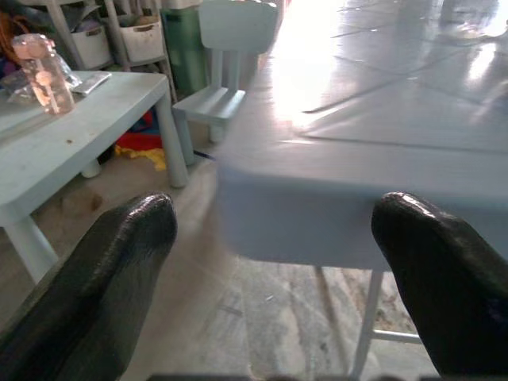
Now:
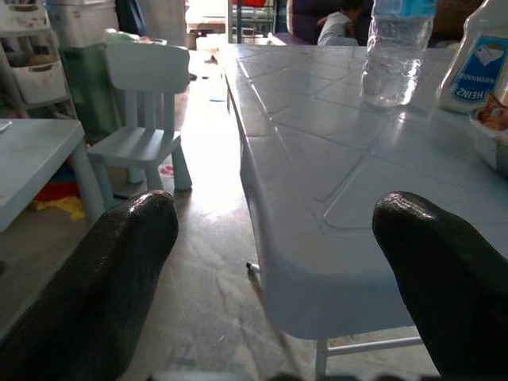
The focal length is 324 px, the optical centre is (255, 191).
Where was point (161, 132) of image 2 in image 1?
[242, 92]
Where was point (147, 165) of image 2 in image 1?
[224, 123]
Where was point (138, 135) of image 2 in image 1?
[220, 94]
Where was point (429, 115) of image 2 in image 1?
out of view
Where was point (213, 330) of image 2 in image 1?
[263, 288]
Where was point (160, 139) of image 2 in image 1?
[240, 99]
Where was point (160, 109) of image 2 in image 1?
[244, 70]
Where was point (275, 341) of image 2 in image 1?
[323, 312]
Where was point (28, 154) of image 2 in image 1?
[118, 100]
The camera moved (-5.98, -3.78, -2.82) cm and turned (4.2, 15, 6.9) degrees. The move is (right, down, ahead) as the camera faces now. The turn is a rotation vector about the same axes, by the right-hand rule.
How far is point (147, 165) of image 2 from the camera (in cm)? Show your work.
In image 1: (224, 123)
Lens distortion: small
Without the rotation = (224, 123) rotated by (-4.2, -15, -6.9) degrees = (128, 154)
Parallax in x = 128 − 147 = -19 px
Pixels from centre = 128 − 255 = -127 px
Depth = (focal length × move right − pixels from centre × move ahead) / parallax = (324 × (-5.98) − (-127) × (-2.82)) / (-19) = (-1937.52 − 358.14) / (-19) = -2295.66 / (-19) = 120.8 cm
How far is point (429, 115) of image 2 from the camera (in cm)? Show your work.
In image 1: out of view, so can't triangulate
Depth ≈ 36.8 cm
